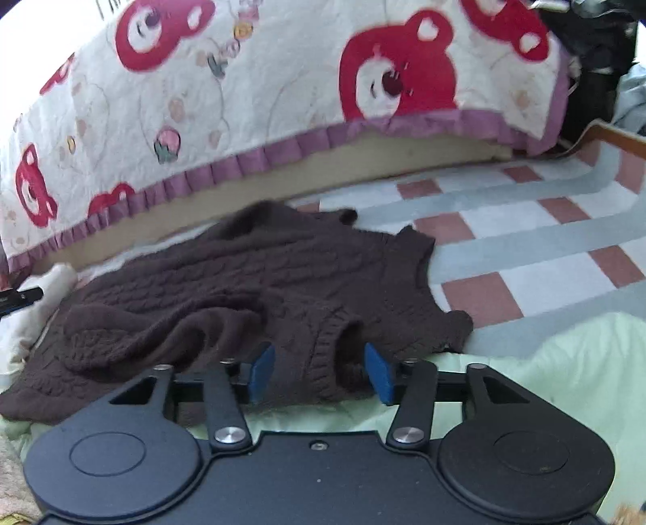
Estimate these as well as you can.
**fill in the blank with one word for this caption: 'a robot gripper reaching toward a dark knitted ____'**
sweater

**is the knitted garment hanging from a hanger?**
no, it's lying crumpled on the bedding.

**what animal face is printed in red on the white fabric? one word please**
bear

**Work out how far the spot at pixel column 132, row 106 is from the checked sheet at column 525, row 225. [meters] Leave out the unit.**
0.681

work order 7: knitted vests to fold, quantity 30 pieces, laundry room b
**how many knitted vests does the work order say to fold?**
it says to fold 30 pieces.

